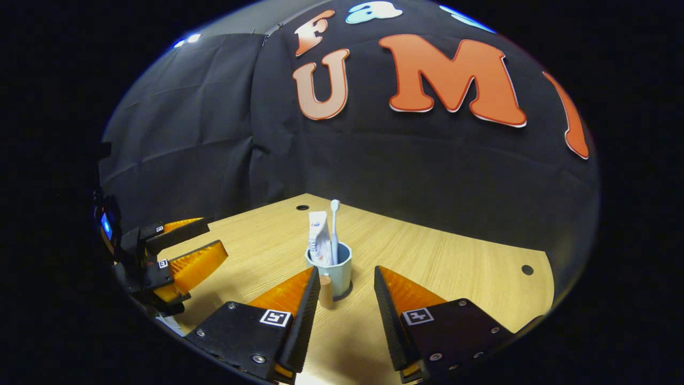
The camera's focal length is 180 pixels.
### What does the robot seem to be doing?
It seems to be reaching for a cup that holds a toothbrush and a tube.

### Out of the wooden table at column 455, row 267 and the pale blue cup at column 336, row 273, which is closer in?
The pale blue cup is closer.

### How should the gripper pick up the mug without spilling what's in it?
Grip it gently by the handle or sides and keep it upright.

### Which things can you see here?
Cup, toothbrush, tube, table, black curtain, wall letters, grippers

